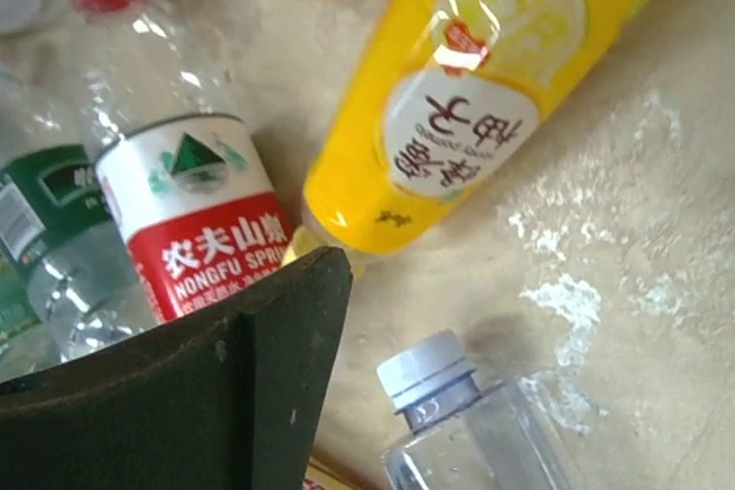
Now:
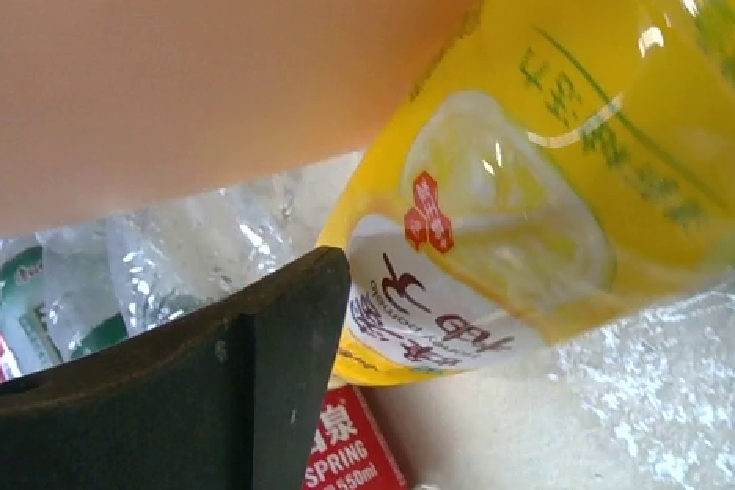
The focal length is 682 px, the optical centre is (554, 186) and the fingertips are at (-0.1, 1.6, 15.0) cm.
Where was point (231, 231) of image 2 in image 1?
[176, 77]
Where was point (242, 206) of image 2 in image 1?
[187, 52]
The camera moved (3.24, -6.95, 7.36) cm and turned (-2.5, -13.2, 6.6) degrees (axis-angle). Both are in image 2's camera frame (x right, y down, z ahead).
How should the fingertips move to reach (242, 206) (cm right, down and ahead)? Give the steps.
Match in image 1: (187, 52)
Lens distortion: small
With the camera's turn undone = (187, 52) rotated by (2.5, 13.2, -6.6) degrees = (355, 65)
Parallax in y = 65 - 206 = -141 px
Pixels from centre = 65 - 186 = -121 px
Depth = (focal length * move down - pixels from centre * move ahead) / parallax = (682 * (-6.95) - (-121) * 7.36) / (-141) = (-4739.9 - (-890.56)) / (-141) = -3849.34 / (-141) = 27.3 cm
Right of the camera = (x - centre x) * depth / focal length = (242 - 554) * 27.3 / 682 = -12.5 cm
Down from the camera = (y - centre y) * depth / focal length = (206 - 186) * 27.3 / 682 = 0.8 cm
Offset = (right, down, depth) - fingertips = (-12.5, 0.8, 27.3) - (-0.1, 1.6, 15.0) = (-12.4, -0.8, 12.3) cm
Between the fingers? no
